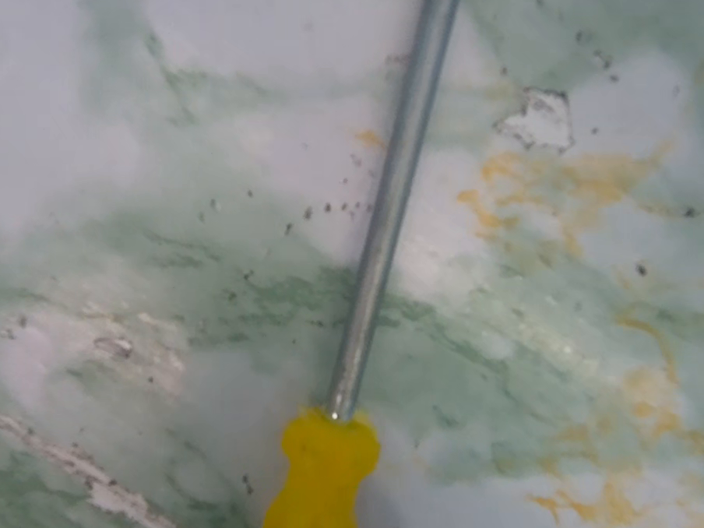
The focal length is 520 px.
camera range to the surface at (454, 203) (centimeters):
9.8
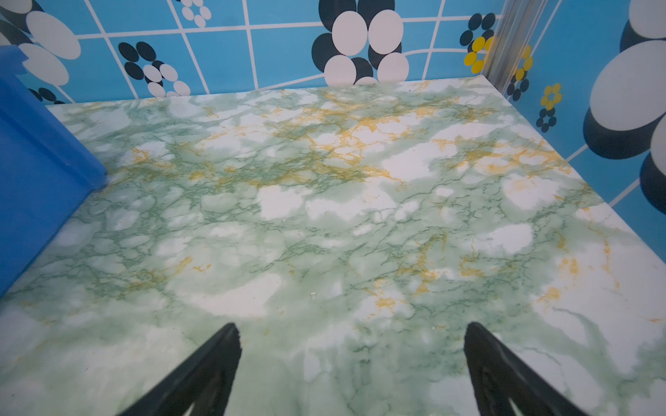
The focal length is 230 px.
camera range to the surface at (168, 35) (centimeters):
34.9
